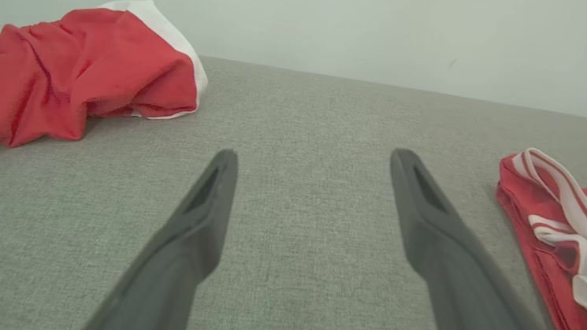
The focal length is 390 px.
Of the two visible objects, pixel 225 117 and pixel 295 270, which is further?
pixel 225 117

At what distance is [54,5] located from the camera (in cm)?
61.8

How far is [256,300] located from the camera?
205mm

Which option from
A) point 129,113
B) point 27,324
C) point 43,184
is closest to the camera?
point 27,324

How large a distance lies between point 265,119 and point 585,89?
2.082ft

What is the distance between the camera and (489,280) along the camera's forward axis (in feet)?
0.222

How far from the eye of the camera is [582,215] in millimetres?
230

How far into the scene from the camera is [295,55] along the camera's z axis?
25.32 inches

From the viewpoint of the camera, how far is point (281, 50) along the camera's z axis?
640 millimetres

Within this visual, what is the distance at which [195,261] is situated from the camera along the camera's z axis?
8.2 cm

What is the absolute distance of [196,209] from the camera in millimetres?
87

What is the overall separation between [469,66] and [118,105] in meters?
0.572

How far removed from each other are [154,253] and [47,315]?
15.4 centimetres

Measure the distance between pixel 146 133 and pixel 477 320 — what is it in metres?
0.286

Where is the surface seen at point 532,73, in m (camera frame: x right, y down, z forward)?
(0.418, -0.160, 0.638)

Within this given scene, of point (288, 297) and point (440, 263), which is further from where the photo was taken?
point (288, 297)

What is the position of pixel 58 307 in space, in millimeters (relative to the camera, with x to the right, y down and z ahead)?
(-115, 70, 190)

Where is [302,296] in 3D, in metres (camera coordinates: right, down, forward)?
(0.005, 0.072, 0.210)

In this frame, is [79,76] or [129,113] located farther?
[129,113]

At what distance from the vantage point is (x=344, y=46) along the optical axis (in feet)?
2.068

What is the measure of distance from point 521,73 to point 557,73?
64mm

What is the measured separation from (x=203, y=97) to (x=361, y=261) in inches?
8.77

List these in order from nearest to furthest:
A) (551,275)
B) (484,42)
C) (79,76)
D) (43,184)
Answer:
(551,275), (43,184), (79,76), (484,42)
